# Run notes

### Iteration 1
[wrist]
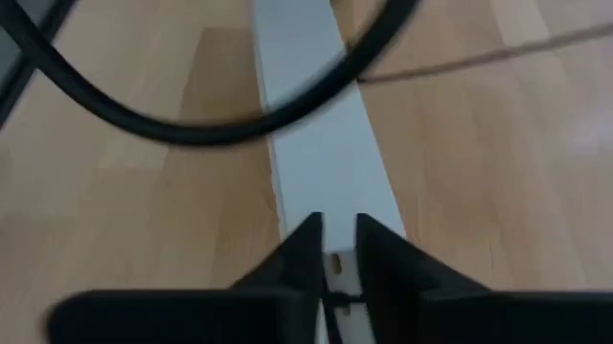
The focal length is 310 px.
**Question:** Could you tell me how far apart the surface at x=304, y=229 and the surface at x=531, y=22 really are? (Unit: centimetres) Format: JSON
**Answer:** {"estimate_cm": 31.8}

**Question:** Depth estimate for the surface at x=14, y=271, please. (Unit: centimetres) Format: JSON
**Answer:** {"estimate_cm": 17.1}

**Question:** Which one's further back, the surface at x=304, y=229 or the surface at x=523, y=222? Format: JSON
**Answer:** {"estimate": "surface at x=523, y=222"}

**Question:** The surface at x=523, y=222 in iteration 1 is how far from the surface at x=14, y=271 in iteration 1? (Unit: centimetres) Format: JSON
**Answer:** {"estimate_cm": 30.1}

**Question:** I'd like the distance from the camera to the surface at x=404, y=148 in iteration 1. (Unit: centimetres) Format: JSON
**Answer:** {"estimate_cm": 21.6}


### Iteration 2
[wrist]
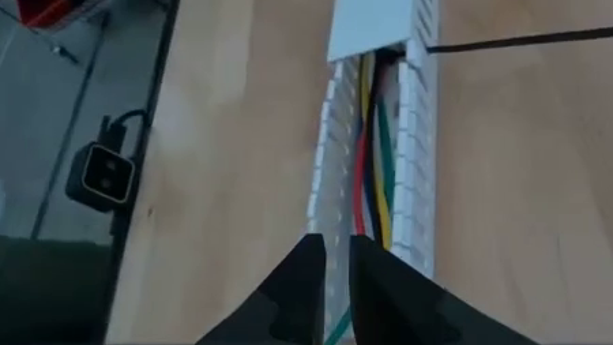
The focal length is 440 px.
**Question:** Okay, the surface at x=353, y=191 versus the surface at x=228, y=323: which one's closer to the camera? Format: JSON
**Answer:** {"estimate": "surface at x=228, y=323"}

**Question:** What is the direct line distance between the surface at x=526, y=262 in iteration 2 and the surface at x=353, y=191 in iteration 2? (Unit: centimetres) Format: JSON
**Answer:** {"estimate_cm": 10.0}


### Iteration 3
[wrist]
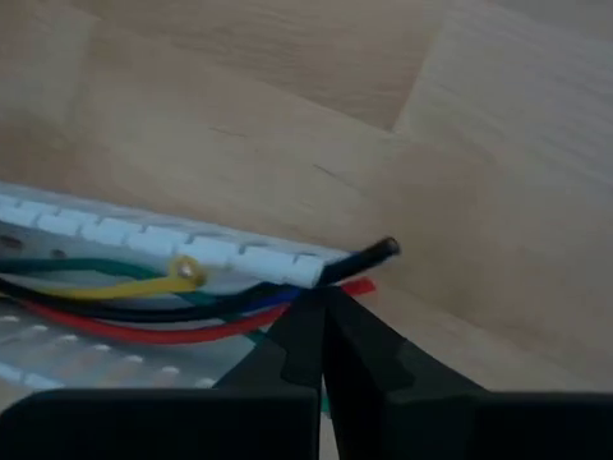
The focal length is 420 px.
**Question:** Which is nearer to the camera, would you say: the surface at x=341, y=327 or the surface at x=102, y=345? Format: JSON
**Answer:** {"estimate": "surface at x=341, y=327"}

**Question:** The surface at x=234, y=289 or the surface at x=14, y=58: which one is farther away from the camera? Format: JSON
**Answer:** {"estimate": "surface at x=14, y=58"}

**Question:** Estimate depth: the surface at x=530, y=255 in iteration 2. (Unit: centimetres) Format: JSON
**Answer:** {"estimate_cm": 20.2}

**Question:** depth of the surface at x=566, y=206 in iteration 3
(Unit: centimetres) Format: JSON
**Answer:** {"estimate_cm": 12.2}

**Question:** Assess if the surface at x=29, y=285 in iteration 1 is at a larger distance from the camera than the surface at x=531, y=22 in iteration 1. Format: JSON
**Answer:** {"estimate": false}

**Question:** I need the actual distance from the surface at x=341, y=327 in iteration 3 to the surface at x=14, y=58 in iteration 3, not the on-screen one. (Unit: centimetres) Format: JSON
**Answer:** {"estimate_cm": 18.7}

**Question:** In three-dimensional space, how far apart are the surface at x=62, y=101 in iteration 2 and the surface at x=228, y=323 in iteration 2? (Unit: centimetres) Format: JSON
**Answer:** {"estimate_cm": 269.2}

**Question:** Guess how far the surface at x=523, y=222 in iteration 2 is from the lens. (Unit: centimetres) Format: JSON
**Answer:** {"estimate_cm": 21.1}

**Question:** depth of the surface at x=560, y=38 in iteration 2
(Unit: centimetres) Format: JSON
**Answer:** {"estimate_cm": 24.5}

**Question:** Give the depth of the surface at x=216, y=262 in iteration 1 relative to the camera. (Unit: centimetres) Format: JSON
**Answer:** {"estimate_cm": 17.7}

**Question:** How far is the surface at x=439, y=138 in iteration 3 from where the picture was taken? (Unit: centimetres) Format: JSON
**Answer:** {"estimate_cm": 12.9}

